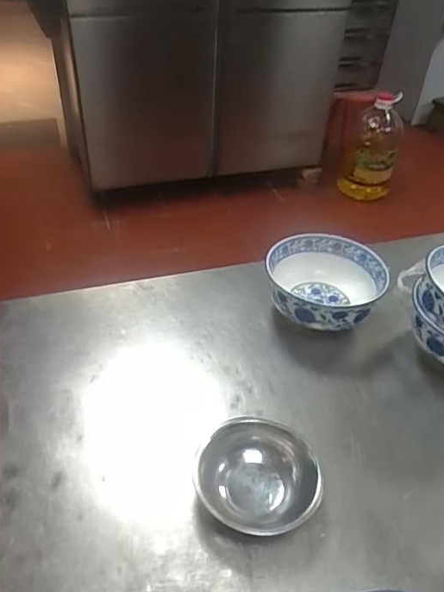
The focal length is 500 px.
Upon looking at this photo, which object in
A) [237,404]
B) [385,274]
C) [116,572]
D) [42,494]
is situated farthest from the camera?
[385,274]

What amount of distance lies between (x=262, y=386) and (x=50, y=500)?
279 mm

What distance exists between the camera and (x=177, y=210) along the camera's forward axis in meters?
2.289

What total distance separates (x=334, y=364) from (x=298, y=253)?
18.7 cm

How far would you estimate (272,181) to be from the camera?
7.882ft

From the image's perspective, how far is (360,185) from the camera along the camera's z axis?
240.9 centimetres

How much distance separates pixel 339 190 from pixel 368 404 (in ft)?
6.289

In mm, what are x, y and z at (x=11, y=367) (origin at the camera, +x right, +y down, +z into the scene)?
(-273, 92, 649)

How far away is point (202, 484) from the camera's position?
19.57 inches

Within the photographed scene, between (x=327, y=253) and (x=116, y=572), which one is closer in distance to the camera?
(x=116, y=572)

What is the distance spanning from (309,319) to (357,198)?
1937mm

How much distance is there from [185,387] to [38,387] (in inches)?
7.26

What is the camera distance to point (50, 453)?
22.12 inches

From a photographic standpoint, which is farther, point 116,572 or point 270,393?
point 270,393

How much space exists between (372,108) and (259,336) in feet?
5.875

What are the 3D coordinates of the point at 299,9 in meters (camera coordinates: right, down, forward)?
(0.296, -1.090, 1.969)

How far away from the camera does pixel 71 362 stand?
65.8 centimetres

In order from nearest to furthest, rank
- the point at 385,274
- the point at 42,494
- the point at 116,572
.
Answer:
1. the point at 116,572
2. the point at 42,494
3. the point at 385,274

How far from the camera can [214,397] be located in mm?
627

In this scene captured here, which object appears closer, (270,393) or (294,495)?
(294,495)

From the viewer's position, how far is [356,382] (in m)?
0.660

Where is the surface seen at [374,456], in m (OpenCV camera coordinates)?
(0.175, 0.185, 0.576)

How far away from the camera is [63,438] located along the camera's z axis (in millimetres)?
575
